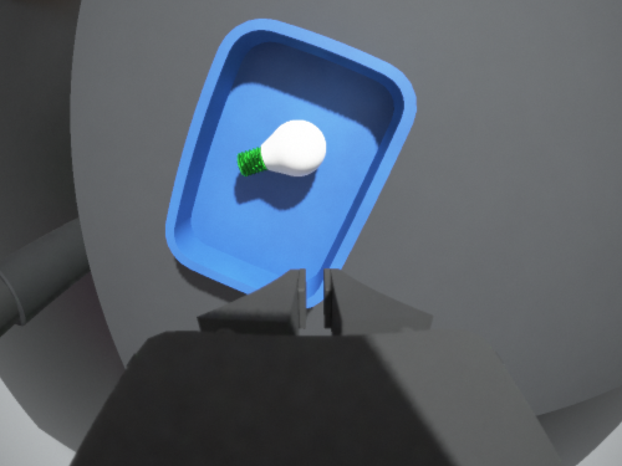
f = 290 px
How much lateral travel brings the tool tip in line with the spot at (x=397, y=6), in millimeters? A rough figure will do. Use a full sentence. Measured left/right from the fingertips, the spot at (x=397, y=6) sits 47 mm right.
Fingertips: closer than 51 mm to the bulb? no
In the approach direction, what's the distance between the fingertips and the tray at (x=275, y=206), in millimeters? A rough figure will do. Use a full sentence. Depth-wise, along the approach, the tray lies in front of the fingers by 76 mm.
